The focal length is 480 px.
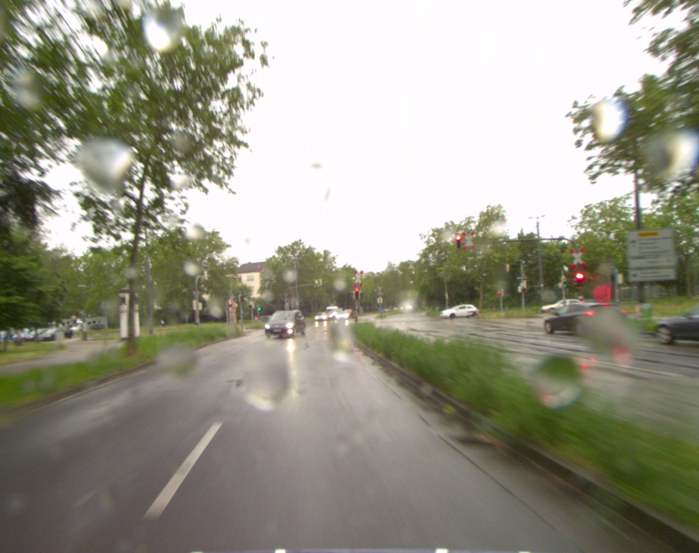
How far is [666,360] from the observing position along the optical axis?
14.9 meters

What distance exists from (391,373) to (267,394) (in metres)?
3.89

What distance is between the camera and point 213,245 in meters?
71.8

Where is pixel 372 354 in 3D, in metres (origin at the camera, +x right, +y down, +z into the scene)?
(0.63, 2.69, 16.47)

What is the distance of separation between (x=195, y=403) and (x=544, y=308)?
60763 millimetres

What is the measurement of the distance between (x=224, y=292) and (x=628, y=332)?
6504cm

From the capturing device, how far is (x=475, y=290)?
276ft

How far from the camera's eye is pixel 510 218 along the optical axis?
71.3m

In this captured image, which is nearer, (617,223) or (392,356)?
(392,356)

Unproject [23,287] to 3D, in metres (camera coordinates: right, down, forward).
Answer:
(-19.53, 0.60, 25.90)

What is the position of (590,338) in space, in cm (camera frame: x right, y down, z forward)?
(978, 268, 2157)

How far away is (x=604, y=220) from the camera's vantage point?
62.7 metres

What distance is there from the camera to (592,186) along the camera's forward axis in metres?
20.8

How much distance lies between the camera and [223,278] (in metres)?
73.5

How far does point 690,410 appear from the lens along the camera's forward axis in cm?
2562

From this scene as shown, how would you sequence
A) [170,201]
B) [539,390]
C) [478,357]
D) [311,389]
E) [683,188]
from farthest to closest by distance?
[683,188], [170,201], [311,389], [478,357], [539,390]

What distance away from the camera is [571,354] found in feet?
55.3

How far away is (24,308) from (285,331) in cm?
1458

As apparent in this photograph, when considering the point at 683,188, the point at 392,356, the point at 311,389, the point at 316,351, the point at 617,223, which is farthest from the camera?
the point at 617,223

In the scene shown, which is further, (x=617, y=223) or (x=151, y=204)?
(x=617, y=223)

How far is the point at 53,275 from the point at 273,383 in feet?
95.6

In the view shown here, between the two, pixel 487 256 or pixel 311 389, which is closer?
pixel 311 389

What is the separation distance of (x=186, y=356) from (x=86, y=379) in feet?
24.7
